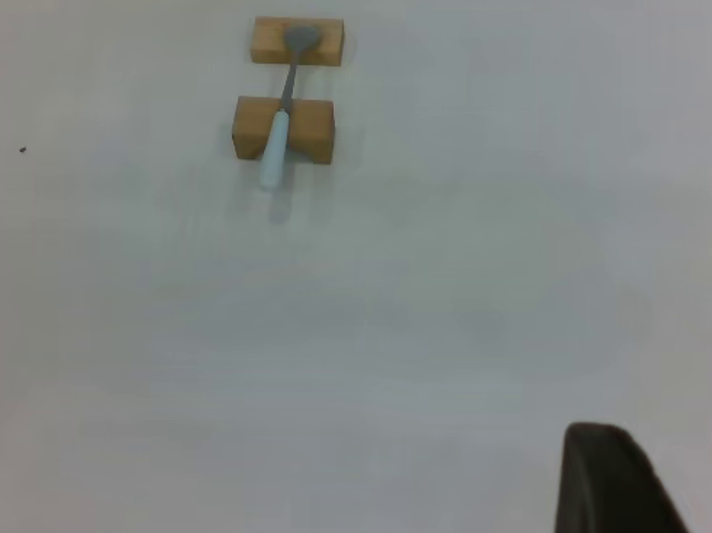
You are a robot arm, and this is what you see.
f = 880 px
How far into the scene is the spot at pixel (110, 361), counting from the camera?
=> About 20.0 inches.
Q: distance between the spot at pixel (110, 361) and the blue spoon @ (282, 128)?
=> About 6.7 inches.
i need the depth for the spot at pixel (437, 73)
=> About 23.8 inches.
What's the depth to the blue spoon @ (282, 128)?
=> About 20.5 inches.
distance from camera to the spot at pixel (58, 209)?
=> About 21.9 inches.
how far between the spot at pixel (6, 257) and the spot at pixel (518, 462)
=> About 12.9 inches.
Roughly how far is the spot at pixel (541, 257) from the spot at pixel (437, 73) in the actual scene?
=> About 6.1 inches.
